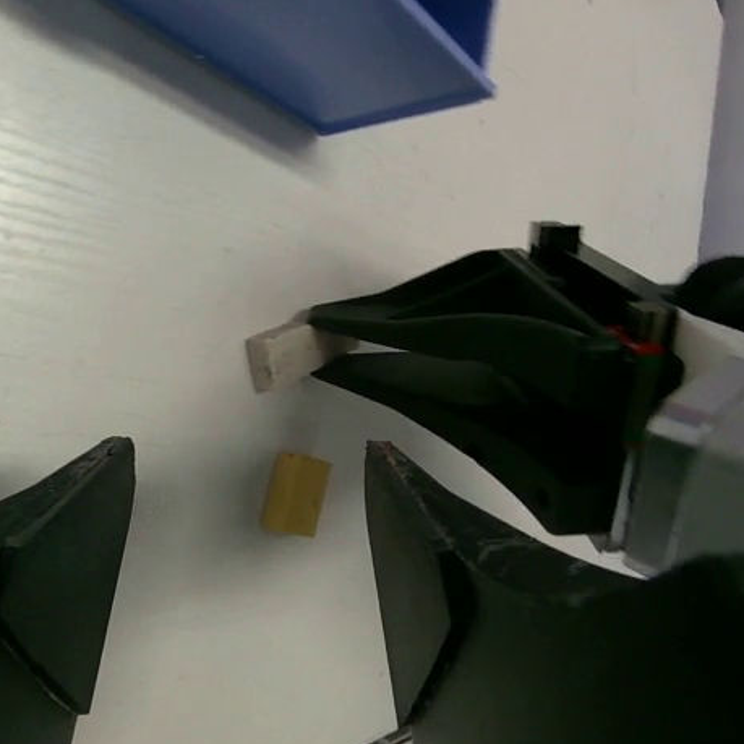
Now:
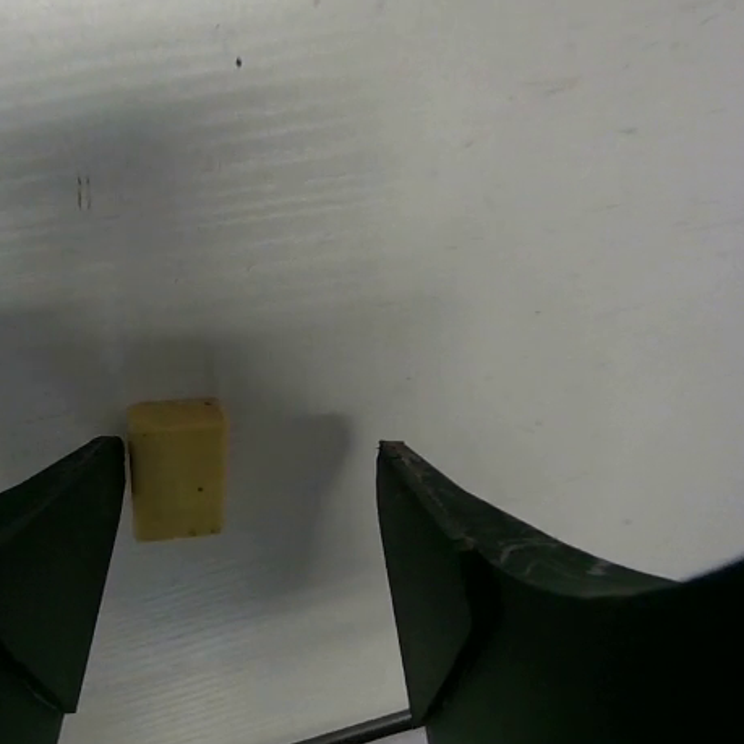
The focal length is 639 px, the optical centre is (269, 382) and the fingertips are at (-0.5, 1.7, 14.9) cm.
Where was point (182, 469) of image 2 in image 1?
[296, 493]
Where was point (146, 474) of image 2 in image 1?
[281, 494]
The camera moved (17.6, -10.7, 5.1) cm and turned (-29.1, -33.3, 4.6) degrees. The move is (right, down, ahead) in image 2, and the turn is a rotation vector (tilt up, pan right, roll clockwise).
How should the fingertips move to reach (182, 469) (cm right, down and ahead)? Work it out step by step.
Match in image 1: (296, 493)
Lens distortion: small
Corrected for the turn = (296, 493) rotated by (29.1, 33.3, -4.6) degrees = (749, 111)
Parallax in x = 749 - 182 = 567 px
Pixels from centre = 749 - 269 = 480 px
Depth = (focal length · move right - pixels from centre · move ahead) / parallax = (639 · 17.6 - 480 · 5.1) / 567 = (11246.4 - 2448) / 567 = 8798.4 / 567 = 15.5 cm
Right of the camera = (x - centre x) · depth / focal length = (182 - 269) · 15.5 / 639 = -2.1 cm
Down from the camera = (y - centre y) · depth / focal length = (469 - 382) · 15.5 / 639 = 2.1 cm
From the fingertips = (right, down, depth) - fingertips = (-2.1, 2.1, 15.5) - (-0.5, 1.7, 14.9) = (-1.6, 0.4, 0.6) cm
Between the fingers? yes
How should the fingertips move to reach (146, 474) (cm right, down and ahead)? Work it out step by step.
Match in image 1: (281, 494)
Lens distortion: small
Corrected for the turn = (281, 494) rotated by (29.1, 33.3, -4.6) degrees = (725, 116)
Parallax in x = 725 - 146 = 579 px
Pixels from centre = 725 - 269 = 456 px
Depth = (focal length · move right - pixels from centre · move ahead) / parallax = (639 · 17.6 - 456 · 5.1) / 579 = (11246.4 - 2325.6) / 579 = 8920.8 / 579 = 15.4 cm
Right of the camera = (x - centre x) · depth / focal length = (146 - 269) · 15.4 / 639 = -3.0 cm
Down from the camera = (y - centre y) · depth / focal length = (474 - 382) · 15.4 / 639 = 2.2 cm
From the fingertips = (right, down, depth) - fingertips = (-3.0, 2.2, 15.4) - (-0.5, 1.7, 14.9) = (-2.5, 0.5, 0.5) cm
Between the fingers? maybe
